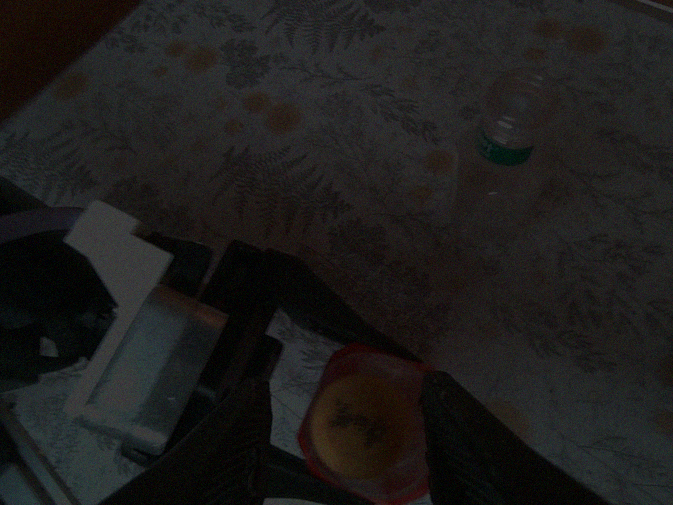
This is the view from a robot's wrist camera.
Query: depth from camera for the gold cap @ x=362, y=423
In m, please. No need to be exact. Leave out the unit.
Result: 0.12
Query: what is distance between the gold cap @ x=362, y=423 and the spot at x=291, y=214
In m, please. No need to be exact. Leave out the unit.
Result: 0.30
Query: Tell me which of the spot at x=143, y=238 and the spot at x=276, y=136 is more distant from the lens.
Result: spot at x=276, y=136
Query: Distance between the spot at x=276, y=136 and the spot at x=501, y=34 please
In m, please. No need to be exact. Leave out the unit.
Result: 0.27
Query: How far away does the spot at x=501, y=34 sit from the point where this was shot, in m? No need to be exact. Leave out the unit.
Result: 0.44
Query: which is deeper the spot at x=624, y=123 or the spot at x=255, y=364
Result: spot at x=624, y=123
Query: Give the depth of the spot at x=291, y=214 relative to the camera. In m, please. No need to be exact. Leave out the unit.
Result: 0.40
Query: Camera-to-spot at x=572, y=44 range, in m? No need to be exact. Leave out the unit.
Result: 0.43
